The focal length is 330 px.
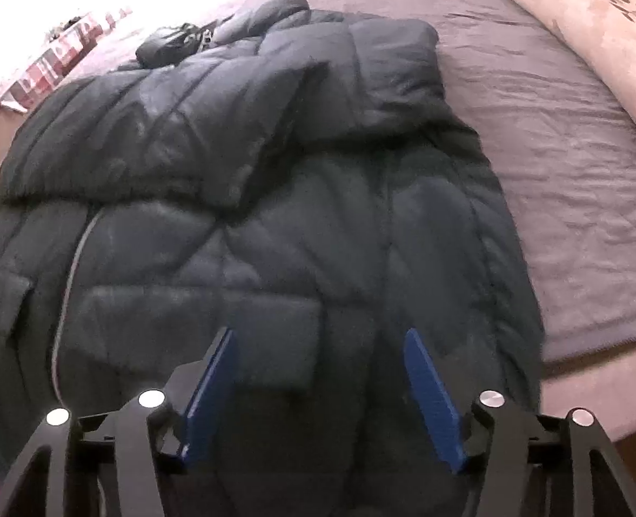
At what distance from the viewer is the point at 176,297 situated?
0.542ft

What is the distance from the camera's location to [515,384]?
0.126 metres

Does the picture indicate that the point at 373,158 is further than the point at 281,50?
No

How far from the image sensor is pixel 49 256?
0.662ft

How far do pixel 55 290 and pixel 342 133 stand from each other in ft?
0.764

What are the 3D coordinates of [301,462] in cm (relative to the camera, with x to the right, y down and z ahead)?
(-0.8, 9.6, 13.7)

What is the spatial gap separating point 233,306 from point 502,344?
0.430ft

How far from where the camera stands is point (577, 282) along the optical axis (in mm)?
161

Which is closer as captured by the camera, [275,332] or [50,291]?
[275,332]

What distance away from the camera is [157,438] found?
0.065 meters

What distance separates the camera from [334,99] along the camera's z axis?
8.31 inches

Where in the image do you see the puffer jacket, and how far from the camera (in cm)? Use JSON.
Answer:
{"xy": [234, 232], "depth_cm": 18.5}

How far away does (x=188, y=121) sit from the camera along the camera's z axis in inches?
8.16

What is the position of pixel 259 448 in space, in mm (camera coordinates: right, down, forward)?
(-28, 91, 141)

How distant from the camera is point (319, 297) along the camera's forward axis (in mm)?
158

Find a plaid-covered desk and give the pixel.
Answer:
(57,54)

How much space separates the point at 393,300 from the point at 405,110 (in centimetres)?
12.6

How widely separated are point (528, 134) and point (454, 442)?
251mm

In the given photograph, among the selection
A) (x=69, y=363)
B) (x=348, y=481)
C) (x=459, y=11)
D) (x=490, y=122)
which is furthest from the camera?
(x=459, y=11)
